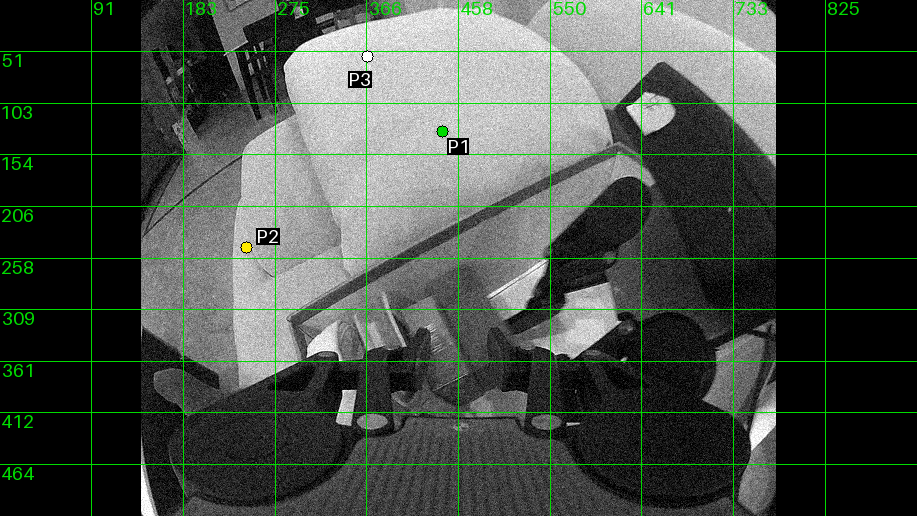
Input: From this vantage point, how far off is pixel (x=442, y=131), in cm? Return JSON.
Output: {"value_cm": 27}
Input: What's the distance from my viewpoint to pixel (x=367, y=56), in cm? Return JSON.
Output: {"value_cm": 28}
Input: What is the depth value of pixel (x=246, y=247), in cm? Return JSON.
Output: {"value_cm": 38}
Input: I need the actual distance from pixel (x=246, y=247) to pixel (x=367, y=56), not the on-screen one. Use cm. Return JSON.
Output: {"value_cm": 34}
